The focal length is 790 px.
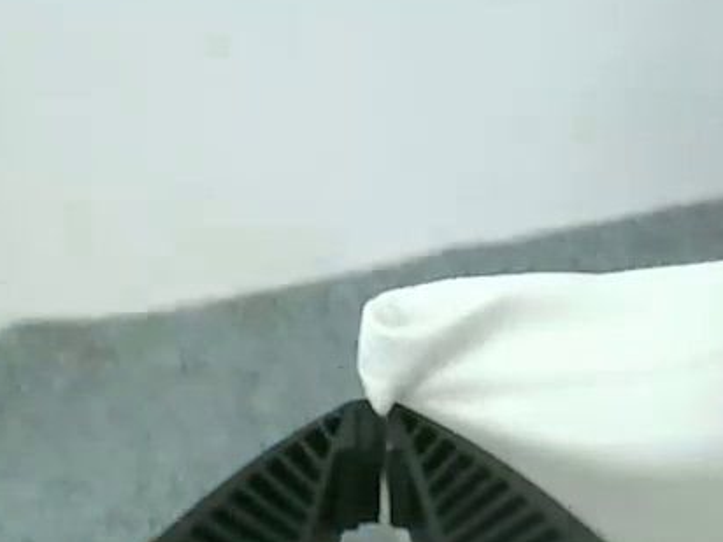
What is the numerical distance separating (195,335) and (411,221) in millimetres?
168

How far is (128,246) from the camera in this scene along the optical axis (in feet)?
1.721

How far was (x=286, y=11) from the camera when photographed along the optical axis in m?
0.396

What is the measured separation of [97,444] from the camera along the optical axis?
0.510 metres

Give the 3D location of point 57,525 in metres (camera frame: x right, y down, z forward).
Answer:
(-0.178, 0.149, 0.480)

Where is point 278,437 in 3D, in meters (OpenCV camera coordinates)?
(-0.048, 0.097, 0.464)

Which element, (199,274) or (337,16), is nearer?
(337,16)

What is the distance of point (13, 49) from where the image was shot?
1.374ft

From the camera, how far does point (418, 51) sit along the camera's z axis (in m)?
0.409

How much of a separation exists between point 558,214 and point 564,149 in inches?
1.98

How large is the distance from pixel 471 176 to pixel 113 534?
0.291 metres

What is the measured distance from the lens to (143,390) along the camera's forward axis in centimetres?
52.7

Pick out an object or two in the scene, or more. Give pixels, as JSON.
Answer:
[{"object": "white shirt", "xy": [657, 372]}]

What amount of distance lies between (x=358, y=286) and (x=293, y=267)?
0.151 feet

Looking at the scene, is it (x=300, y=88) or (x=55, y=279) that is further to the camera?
(x=55, y=279)

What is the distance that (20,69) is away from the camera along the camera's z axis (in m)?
0.428

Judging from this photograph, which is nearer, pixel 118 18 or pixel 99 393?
pixel 118 18

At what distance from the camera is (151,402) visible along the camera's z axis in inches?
20.37
